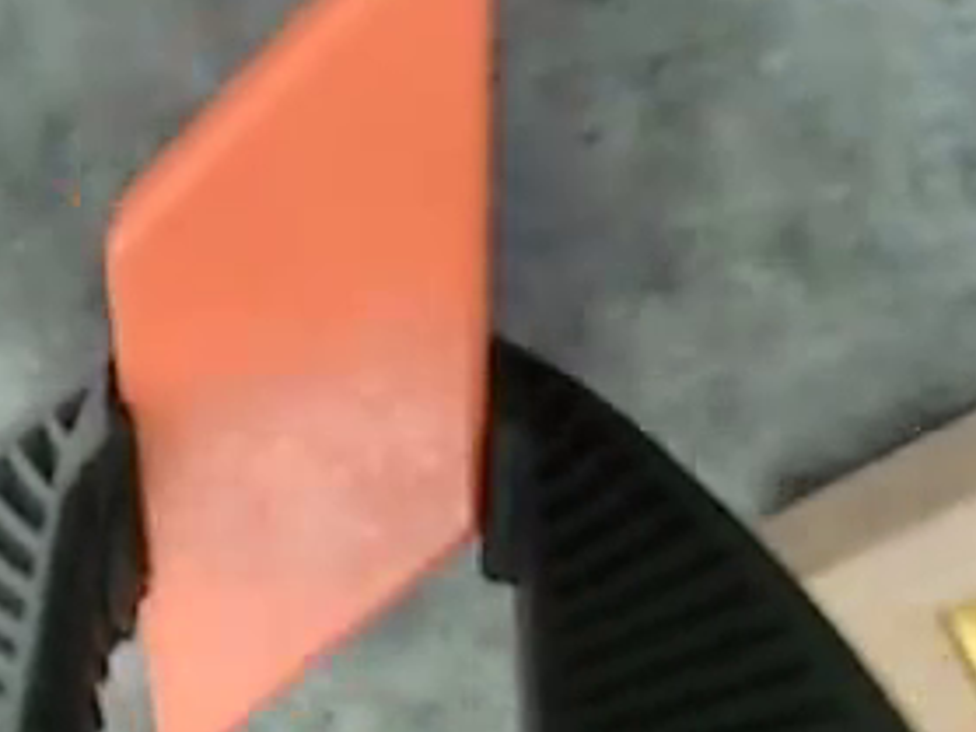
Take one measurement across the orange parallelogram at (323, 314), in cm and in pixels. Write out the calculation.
Physical size ≈ 2.7 cm
Edge pixels: (112, 312), (487, 317)
Size in pixels = √((487 − 112)² + (317 − 312)²) = 375 px
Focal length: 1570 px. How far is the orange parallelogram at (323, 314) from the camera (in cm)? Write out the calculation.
Distance = focal length × physical size ÷ size in pixels = 1570 × 2.7 ÷ 375 = 11.3 cm
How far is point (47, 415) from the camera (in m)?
0.12
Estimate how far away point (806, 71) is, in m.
0.12
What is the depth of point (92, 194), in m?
0.12
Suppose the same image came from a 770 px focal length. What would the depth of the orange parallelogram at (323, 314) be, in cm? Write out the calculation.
Distance = focal length × physical size ÷ size in pixels = 770 × 2.7 ÷ 375 = 5.5 cm
